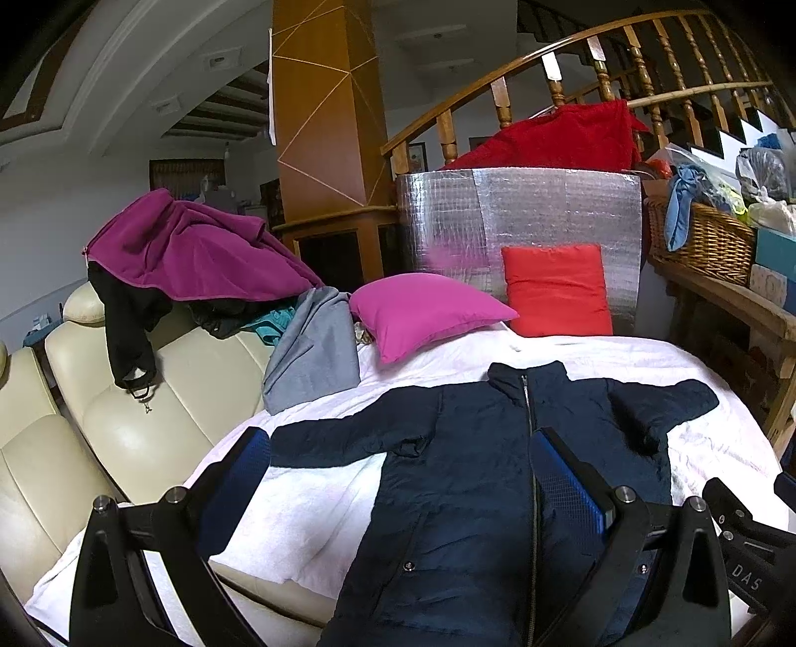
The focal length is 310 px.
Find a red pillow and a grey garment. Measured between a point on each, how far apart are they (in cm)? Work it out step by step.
Red pillow: at (553, 286), depth ≈ 98.2 cm
Grey garment: at (313, 362), depth ≈ 78.3 cm
Difference across the image ≈ 81.9 cm
Depth difference = 98.2 - 78.3 = 19.9 cm
Straight-line distance = √(difference across the image² + depth difference²) = √(81.9² + 19.9²) = 84.3 cm
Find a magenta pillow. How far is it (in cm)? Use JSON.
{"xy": [407, 311], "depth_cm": 76.0}
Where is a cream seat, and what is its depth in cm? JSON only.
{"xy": [205, 391], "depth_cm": 59.3}
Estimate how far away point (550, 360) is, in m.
0.75
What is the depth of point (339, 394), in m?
0.75
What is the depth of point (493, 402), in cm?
59.2
